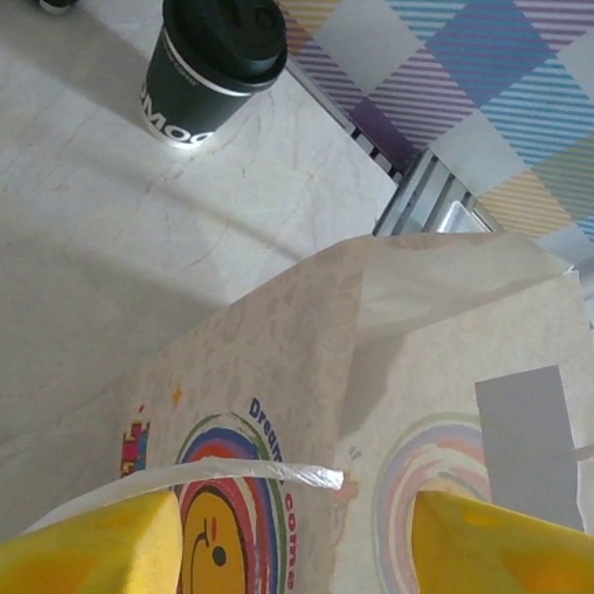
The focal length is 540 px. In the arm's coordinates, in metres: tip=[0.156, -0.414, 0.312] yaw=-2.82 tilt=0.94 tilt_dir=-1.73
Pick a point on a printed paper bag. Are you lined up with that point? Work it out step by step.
Printed paper bag: pixel (314, 398)
Where the gripper would land if it went straight down: (39, 512)
Error right in the image ≈ 0.035 m
Error up in the image ≈ 0.032 m
Image right, in the arm's axes = (cos(yaw), sin(yaw)) = (cos(-2.82), sin(-2.82)) = (-0.949, -0.316)
Image up, in the arm's axes = (-sin(yaw), cos(yaw)) = (0.316, -0.949)
Move = error right * image right + error up * image up = 0.035 * (-0.949, -0.316) + 0.032 * (0.316, -0.949) = (-0.023, -0.041) m
Target = tip + move = (0.156, -0.414) + (-0.023, -0.041) = (0.133, -0.455) m
Length of the move = sqrt((-0.023)^2 + (-0.041)^2) = 0.047 m
Lined up (within 0.02 m)? 0.047 >= 0.02, so no
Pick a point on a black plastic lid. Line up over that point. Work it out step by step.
Black plastic lid: pixel (225, 26)
Where the gripper would land if it went straight down: (39, 512)
Error right in the image ≈ 0.050 m
Error up in the image ≈ 0.289 m
Image right, in the arm's axes = (cos(yaw), sin(yaw)) = (cos(-2.82), sin(-2.82)) = (-0.949, -0.316)
Image up, in the arm's axes = (-sin(yaw), cos(yaw)) = (0.316, -0.949)
Move = error right * image right + error up * image up = 0.050 * (-0.949, -0.316) + 0.289 * (0.316, -0.949) = (0.044, -0.290) m
Target = tip + move = (0.156, -0.414) + (0.044, -0.290) = (0.200, -0.704) m
Length of the move = sqrt(0.044^2 + (-0.290)^2) = 0.293 m
Already lined up (within 0.02 m)? 0.293 >= 0.02, so no
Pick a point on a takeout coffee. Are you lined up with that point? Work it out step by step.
Takeout coffee: pixel (211, 63)
Where the gripper would land if it went straight down: (39, 512)
Error right in the image ≈ 0.048 m
Error up in the image ≈ 0.270 m
Image right, in the arm's axes = (cos(yaw), sin(yaw)) = (cos(-2.82), sin(-2.82)) = (-0.949, -0.316)
Image up, in the arm's axes = (-sin(yaw), cos(yaw)) = (0.316, -0.949)
Move = error right * image right + error up * image up = 0.048 * (-0.949, -0.316) + 0.270 * (0.316, -0.949) = (0.040, -0.271) m
Target = tip + move = (0.156, -0.414) + (0.040, -0.271) = (0.196, -0.685) m
Length of the move = sqrt(0.040^2 + (-0.271)^2) = 0.274 m
Lined up (within 0.02 m)? 0.274 >= 0.02, so no
